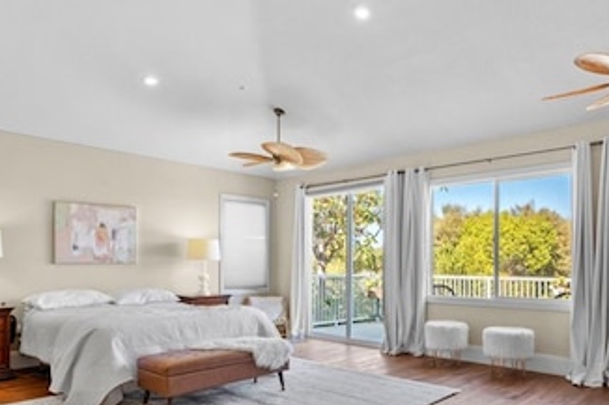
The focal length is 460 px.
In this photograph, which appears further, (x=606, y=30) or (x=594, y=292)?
(x=594, y=292)

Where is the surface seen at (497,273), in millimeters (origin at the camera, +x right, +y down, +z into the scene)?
(2351, 882, 5437)

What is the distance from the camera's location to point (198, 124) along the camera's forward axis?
5.46 metres

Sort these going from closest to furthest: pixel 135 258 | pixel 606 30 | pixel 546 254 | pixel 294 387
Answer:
1. pixel 606 30
2. pixel 294 387
3. pixel 546 254
4. pixel 135 258

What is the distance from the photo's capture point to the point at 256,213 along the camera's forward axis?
7732 millimetres

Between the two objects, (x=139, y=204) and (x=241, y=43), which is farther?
(x=139, y=204)

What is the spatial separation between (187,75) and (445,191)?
3.50 metres

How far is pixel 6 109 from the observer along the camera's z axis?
4910 millimetres

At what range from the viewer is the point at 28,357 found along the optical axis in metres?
4.96

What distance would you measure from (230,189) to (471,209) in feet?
12.0

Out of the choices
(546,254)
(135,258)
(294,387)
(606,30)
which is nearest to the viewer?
(606,30)

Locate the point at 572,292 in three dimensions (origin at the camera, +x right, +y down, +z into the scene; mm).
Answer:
(2770, 940, 4576)

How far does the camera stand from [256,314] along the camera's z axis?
15.7ft

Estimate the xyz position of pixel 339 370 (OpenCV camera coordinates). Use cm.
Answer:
(39, 186, 484)

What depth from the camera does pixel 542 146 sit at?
16.9 ft

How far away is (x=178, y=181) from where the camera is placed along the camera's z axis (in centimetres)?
678

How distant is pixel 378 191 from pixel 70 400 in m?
4.67

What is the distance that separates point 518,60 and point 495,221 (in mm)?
2226

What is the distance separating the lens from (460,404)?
3.67m

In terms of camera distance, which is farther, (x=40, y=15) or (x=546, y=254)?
(x=546, y=254)

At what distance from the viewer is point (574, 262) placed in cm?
463

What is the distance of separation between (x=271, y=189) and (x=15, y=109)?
3949 mm

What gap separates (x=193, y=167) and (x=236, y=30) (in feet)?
11.6
